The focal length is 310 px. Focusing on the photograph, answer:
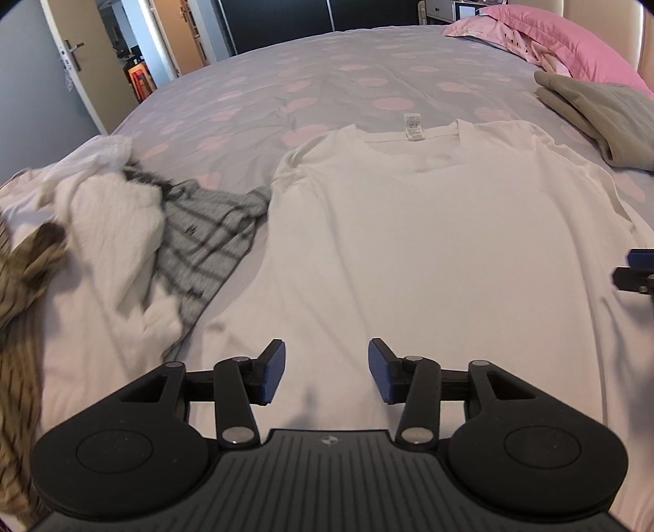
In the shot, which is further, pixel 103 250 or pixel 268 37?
pixel 268 37

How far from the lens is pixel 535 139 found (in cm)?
35.7

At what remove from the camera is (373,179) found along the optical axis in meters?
0.346

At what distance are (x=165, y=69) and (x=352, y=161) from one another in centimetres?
343.7

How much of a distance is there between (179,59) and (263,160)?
11.357 ft

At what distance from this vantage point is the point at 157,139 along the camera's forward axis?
611 millimetres

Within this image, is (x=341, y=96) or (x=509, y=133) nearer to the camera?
(x=509, y=133)

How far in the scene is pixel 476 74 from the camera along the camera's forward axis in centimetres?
56.6

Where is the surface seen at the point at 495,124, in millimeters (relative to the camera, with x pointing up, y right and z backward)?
(230, 255, -384)

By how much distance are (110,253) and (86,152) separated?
0.556 ft

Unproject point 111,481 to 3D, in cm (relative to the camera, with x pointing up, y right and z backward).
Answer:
(-4.0, -4.2, -3.8)

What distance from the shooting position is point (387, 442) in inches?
2.34

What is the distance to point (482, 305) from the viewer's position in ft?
0.770

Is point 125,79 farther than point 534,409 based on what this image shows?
Yes

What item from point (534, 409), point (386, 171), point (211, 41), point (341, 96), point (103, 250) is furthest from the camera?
point (211, 41)

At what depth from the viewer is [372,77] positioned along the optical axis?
0.593 m

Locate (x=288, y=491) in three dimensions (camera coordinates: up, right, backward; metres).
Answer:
(-0.040, -0.008, -0.045)

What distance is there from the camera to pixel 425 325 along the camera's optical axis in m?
0.234

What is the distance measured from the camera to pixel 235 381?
3.40 inches

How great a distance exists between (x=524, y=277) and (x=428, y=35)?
1.131 m

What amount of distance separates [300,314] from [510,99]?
1.933ft

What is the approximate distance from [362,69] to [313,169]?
47.0 cm

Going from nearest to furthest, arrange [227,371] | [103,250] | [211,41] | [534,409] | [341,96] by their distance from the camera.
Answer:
[534,409] → [227,371] → [103,250] → [341,96] → [211,41]
